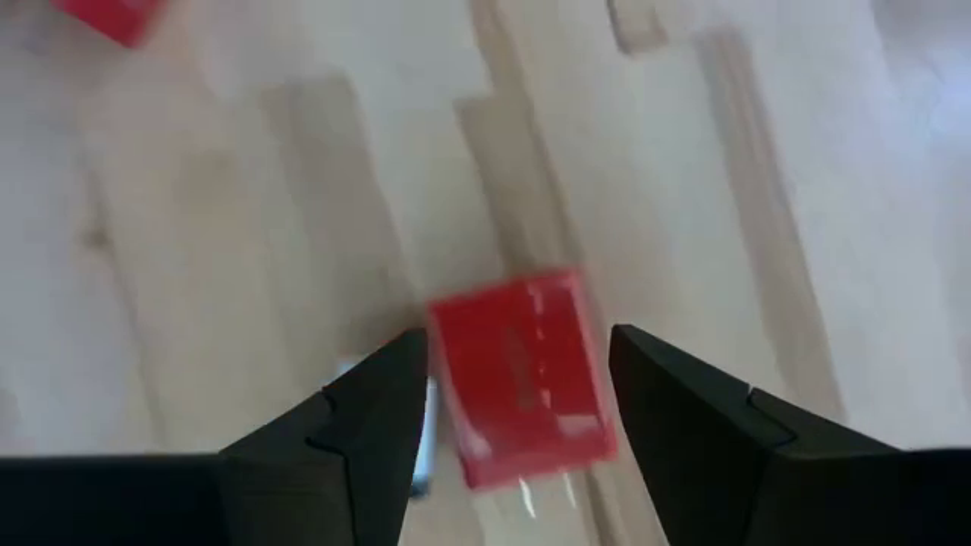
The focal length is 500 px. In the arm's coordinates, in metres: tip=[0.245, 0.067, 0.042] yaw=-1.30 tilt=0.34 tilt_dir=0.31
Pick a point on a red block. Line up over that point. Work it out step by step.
Red block: pixel (510, 331)
Spot straight below the gripper: (523, 336)
Error right in the picture ≈ -0.004 m
Error up in the picture ≈ 0.001 m
Picture right, in the arm's axes = (cos(yaw), sin(yaw)) = (cos(-1.30), sin(-1.30)) = (0.267, -0.964)
Picture up, in the arm's axes = (-sin(yaw), cos(yaw)) = (0.964, 0.267)
Move = error right × picture right + error up × picture up = -0.004 × (0.267, -0.964) + 0.001 × (0.964, 0.267) = (0.000, 0.004) m
Goal = tip + move = (0.245, 0.067) + (0.000, 0.004) = (0.245, 0.071) m
Length of the move = √(0.000² + 0.004²) = 0.004 m
Lined up already (within 0.02 m)? 0.004 < 0.02, so yes
